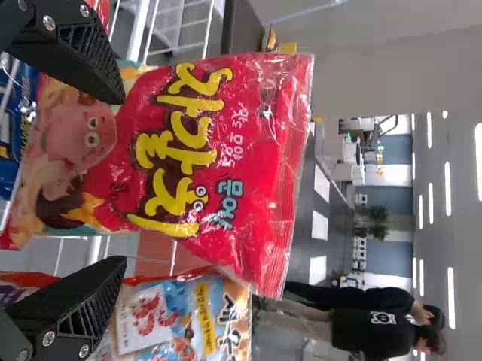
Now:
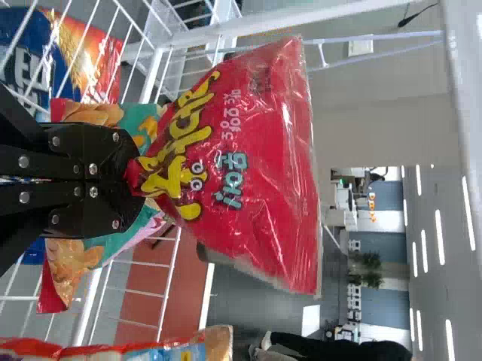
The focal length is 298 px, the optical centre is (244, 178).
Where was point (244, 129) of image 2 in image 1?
moved
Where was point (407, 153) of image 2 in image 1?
[422, 98]
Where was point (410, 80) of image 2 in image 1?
[432, 14]
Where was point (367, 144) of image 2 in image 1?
[380, 91]
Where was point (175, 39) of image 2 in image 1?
out of view
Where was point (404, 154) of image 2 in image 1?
[419, 100]
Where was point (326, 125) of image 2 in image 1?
[337, 71]
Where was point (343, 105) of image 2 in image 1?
[356, 47]
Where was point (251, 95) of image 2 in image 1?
moved
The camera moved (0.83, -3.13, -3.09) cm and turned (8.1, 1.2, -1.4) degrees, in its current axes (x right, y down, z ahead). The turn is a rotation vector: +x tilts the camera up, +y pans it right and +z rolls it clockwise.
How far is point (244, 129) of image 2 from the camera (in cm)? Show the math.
Same point in image 1: it moved, so can't triangulate
Depth ~ 16.1 cm
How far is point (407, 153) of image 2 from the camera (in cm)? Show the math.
Same point in image 1: (422, 98)
Lens distortion: small
Corrected for the turn = (422, 98) rotated by (-8.1, -1.2, 1.4) degrees = (410, 147)
Parallax in y = 147 - 153 = -6 px, too small to triangulate
Depth ~ 165.5 cm
